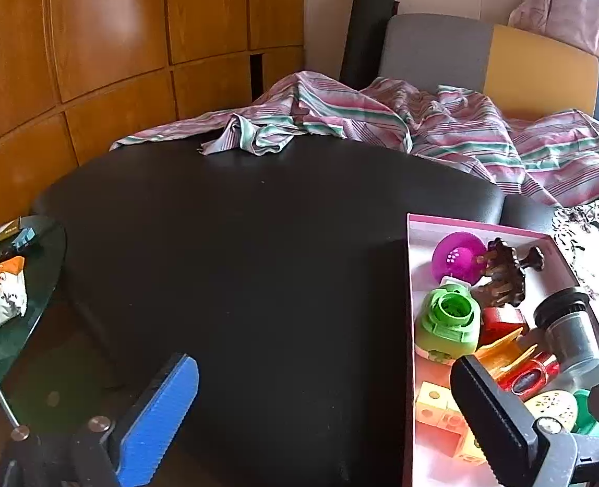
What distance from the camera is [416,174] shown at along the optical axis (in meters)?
0.494

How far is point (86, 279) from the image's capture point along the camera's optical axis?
32.4cm

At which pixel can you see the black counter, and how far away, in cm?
(248, 238), 36.6 cm

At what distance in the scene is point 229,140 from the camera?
0.592 metres

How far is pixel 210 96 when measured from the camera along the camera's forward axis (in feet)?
3.425

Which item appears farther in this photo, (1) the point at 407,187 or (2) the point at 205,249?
(1) the point at 407,187

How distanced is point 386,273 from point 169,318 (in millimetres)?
214

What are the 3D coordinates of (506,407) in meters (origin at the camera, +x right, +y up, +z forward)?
(0.058, -0.046, 0.067)

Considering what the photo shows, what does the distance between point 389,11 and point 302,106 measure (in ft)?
2.424

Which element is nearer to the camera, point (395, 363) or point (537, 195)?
point (395, 363)

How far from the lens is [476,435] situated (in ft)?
0.244

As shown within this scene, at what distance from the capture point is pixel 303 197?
435mm

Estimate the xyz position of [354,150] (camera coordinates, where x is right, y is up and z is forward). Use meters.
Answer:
(0.101, 0.176, 0.578)

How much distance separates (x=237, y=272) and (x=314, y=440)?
0.185 metres

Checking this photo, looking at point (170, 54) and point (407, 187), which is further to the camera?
point (170, 54)

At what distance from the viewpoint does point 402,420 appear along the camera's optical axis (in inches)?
7.42

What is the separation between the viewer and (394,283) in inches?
11.69

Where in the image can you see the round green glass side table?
(39,264)

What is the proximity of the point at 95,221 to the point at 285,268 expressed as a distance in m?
0.333
